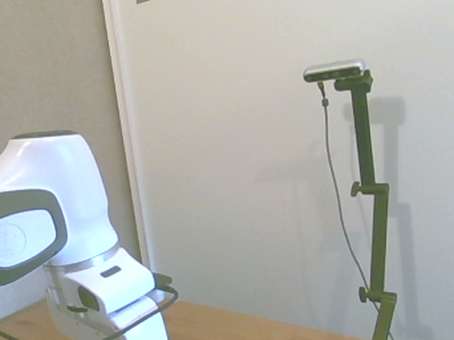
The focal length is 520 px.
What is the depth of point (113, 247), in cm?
54.3
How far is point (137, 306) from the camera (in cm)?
51.3
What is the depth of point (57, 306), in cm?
63.4
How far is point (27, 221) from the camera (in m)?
0.465
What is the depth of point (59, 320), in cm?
64.6
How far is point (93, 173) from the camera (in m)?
0.522
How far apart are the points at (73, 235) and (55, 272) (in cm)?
4.8
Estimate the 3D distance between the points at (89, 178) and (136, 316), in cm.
14.3
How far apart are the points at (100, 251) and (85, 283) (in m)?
0.036
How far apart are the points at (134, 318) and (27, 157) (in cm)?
18.3
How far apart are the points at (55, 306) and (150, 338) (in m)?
0.177
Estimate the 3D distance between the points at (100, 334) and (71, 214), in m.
0.140
